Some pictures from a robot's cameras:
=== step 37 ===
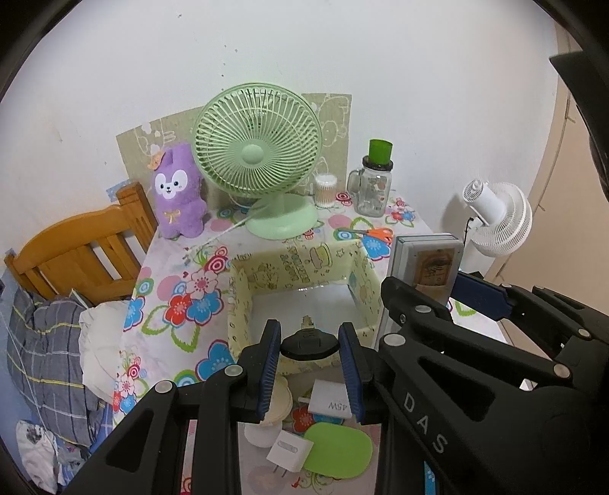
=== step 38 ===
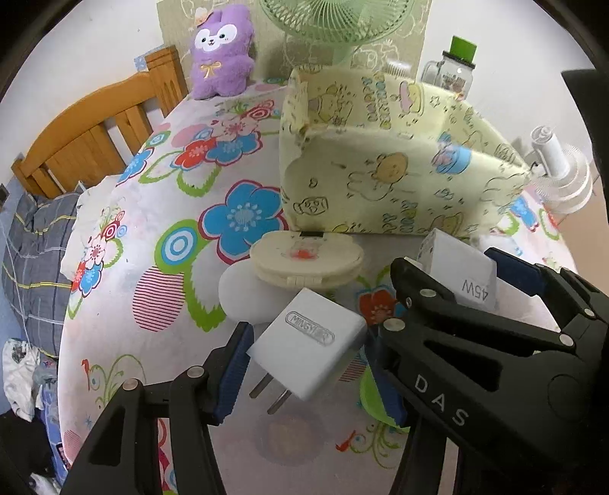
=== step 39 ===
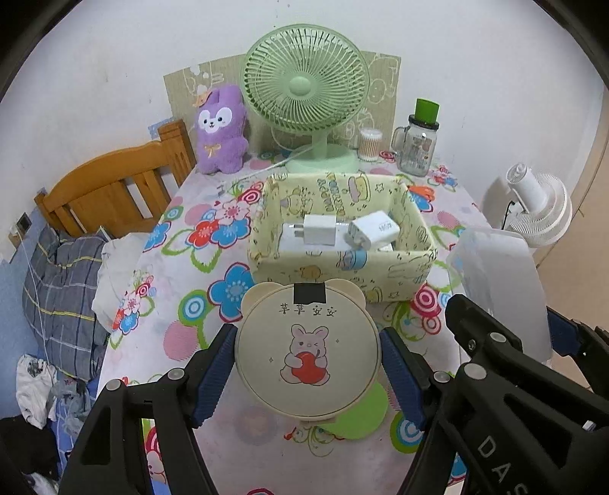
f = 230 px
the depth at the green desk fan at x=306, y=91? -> Around 29.2 centimeters.
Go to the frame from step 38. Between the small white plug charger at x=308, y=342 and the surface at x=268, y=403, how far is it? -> Best guess: 7.2 centimeters.
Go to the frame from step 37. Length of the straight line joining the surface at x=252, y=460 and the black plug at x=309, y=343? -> Best guess: 24.5 centimeters.
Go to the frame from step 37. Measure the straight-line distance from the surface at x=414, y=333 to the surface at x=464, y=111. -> approx 82.2 centimeters
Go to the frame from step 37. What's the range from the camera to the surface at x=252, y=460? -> Depth: 21.9 centimeters.
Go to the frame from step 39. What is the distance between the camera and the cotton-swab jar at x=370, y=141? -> 49.4 centimeters or so.
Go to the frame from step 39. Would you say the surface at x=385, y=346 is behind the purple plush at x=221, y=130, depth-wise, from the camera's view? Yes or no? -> no
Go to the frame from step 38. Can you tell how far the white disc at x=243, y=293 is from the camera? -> It's about 15.3 centimeters away.
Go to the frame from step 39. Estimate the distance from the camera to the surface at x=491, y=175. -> The depth is 60.8 centimeters.
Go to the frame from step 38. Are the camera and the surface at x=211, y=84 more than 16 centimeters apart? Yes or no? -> yes
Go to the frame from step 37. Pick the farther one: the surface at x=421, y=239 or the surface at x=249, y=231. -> The surface at x=249, y=231.
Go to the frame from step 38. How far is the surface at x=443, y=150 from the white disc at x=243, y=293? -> My estimate is 15.6 centimeters.
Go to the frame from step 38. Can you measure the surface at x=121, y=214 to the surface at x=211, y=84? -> roughly 31.6 centimeters
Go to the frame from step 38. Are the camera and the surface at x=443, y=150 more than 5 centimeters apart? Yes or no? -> yes
